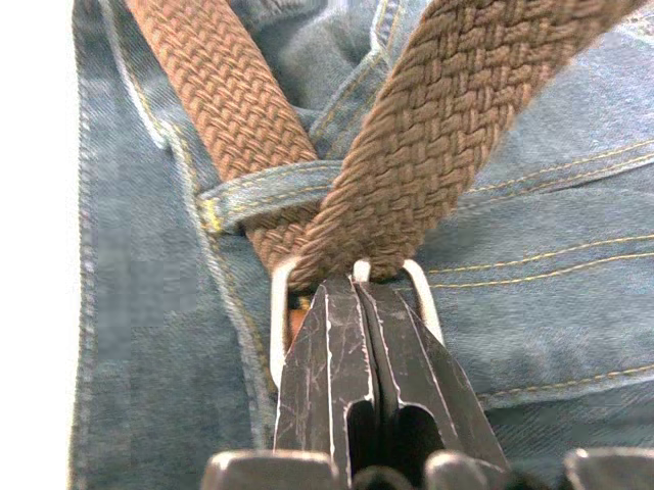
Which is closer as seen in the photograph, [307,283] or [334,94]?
[307,283]

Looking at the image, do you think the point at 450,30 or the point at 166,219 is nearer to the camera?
the point at 450,30

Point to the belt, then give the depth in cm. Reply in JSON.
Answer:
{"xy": [410, 153], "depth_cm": 8.2}

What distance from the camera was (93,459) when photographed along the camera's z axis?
3.52 inches

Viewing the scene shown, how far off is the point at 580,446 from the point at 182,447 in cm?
9.3

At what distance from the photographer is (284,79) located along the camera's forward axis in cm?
14.4

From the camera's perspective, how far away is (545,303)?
0.358 ft

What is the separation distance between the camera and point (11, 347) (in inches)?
4.05

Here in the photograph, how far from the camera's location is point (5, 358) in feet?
0.333

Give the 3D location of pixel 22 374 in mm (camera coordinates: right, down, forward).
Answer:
(-77, 32, 100)

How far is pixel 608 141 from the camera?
14.7 cm

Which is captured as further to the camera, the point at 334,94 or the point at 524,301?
the point at 334,94

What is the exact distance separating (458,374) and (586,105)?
0.471 feet

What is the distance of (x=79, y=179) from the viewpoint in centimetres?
12.9

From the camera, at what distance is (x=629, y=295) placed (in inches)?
4.37

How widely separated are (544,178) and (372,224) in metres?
0.079

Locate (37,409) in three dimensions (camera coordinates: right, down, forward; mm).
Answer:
(-70, 39, 95)

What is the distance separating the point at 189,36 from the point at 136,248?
0.239 ft

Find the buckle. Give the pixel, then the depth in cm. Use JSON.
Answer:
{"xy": [362, 270], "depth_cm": 9.5}
